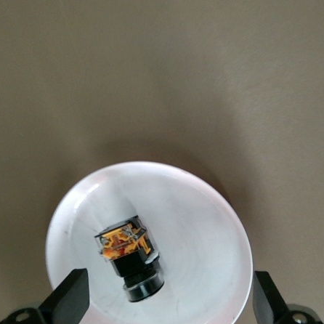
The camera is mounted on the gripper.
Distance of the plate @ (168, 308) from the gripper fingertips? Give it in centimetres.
Around 11.6 cm to the plate @ (168, 308).
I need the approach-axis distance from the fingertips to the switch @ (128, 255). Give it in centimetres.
About 6.0 cm, forward only.
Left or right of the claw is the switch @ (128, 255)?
I'm going with left.
